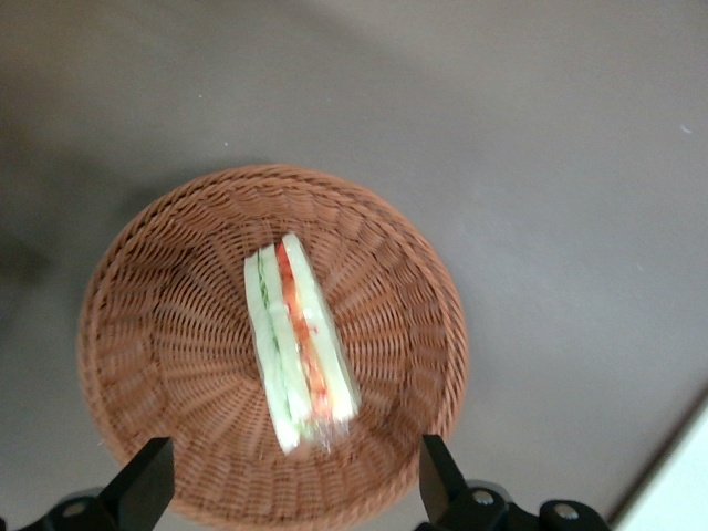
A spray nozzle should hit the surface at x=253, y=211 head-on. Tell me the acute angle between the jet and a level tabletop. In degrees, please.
29°.
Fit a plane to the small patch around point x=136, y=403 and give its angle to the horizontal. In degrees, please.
54°.
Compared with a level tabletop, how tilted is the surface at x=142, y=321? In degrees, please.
57°.
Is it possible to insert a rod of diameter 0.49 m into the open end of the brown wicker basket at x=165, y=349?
Nope.
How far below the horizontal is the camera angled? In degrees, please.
83°.
